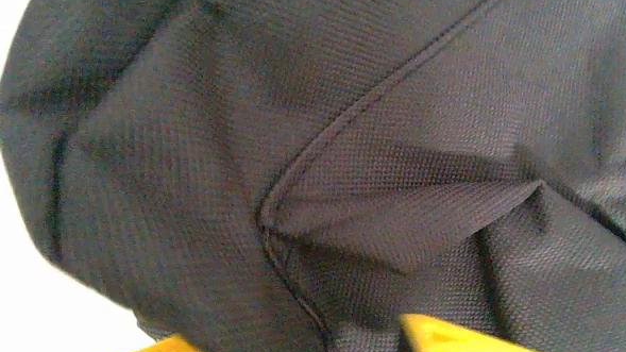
Question: The fabric at 284,135: left or right of the hand?
Answer: Compared with the jaws, the fabric at 284,135 is off to the left.

Question: How much distance separates the camera from the fabric at 284,135 (inches)? Round it.
Answer: From the viewpoint of this photo, the fabric at 284,135 is 4 inches away.

